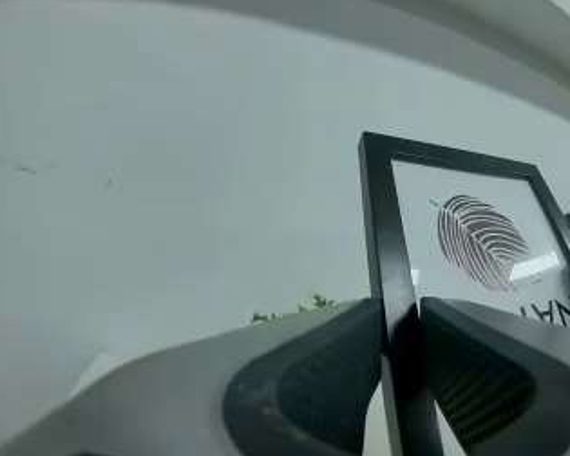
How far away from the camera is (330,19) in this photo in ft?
1.245

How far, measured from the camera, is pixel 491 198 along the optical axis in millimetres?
128

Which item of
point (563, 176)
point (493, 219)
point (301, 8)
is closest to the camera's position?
point (493, 219)

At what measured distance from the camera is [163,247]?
1.523 ft

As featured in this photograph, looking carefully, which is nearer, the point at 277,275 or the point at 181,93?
the point at 181,93

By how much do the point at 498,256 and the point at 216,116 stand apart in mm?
418

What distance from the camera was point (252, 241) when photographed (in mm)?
469

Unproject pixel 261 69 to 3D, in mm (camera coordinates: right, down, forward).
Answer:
(-52, -243, 402)

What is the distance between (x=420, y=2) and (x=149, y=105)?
52.1 centimetres

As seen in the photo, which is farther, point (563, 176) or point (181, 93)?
point (563, 176)

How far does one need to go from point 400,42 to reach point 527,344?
0.518 meters

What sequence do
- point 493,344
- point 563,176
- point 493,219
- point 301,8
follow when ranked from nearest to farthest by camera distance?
1. point 493,344
2. point 493,219
3. point 301,8
4. point 563,176

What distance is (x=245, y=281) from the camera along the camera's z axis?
485 mm

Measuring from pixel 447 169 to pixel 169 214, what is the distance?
16.50 inches

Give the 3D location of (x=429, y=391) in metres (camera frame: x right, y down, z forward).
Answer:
(0.054, 0.073, 0.100)

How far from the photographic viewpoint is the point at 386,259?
0.396 ft

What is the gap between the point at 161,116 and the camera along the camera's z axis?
1.362ft

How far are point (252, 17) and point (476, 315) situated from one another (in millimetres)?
490

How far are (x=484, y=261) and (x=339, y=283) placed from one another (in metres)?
0.385

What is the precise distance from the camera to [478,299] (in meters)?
0.116

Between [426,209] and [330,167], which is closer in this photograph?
[426,209]

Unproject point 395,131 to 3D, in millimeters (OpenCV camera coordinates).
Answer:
(188, -171, 434)

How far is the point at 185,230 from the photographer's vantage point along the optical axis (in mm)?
460
